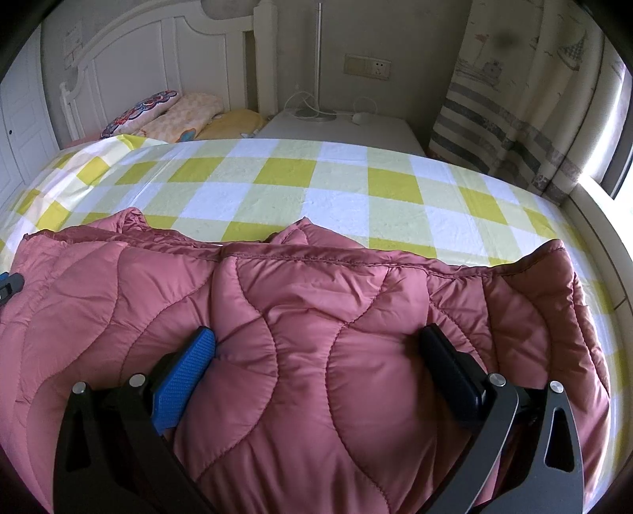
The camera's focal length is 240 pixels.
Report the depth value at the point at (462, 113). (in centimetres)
53.7 cm
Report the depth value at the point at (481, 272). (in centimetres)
12.6 cm
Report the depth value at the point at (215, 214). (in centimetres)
20.4 cm
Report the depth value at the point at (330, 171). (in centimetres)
24.9 cm
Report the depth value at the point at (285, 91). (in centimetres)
82.6 cm
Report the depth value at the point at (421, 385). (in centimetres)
8.6 cm
